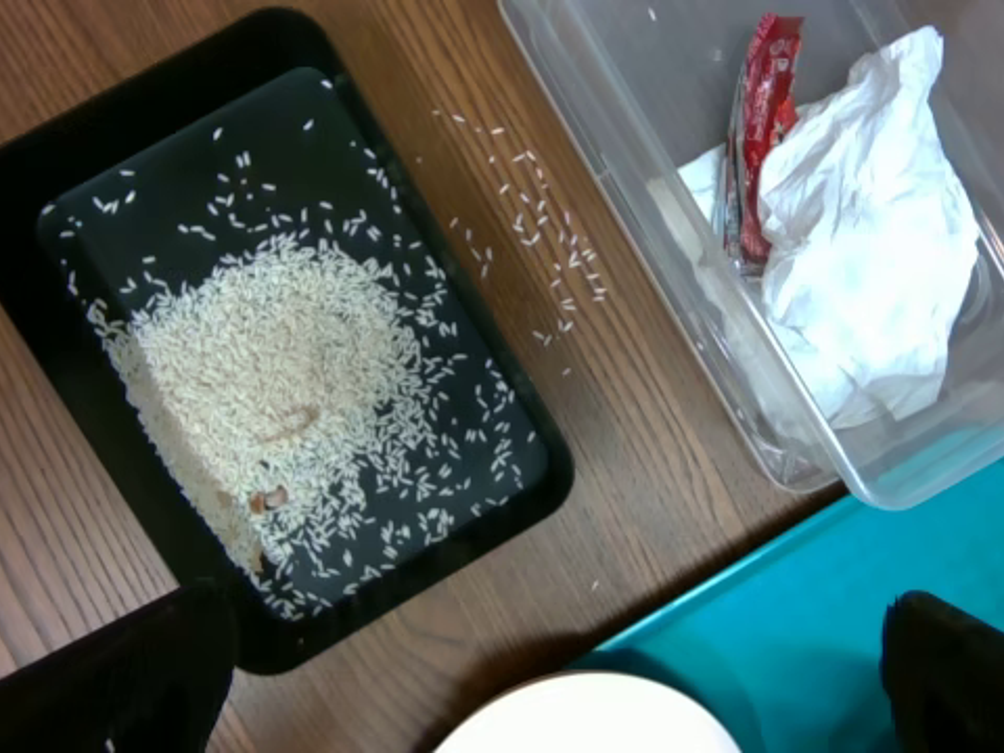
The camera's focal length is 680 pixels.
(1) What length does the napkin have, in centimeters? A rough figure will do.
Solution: 17
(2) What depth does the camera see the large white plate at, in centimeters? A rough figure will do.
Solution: 35
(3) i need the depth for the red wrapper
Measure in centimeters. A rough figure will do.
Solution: 34
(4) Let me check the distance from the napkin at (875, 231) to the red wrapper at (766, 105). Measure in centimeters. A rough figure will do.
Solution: 8
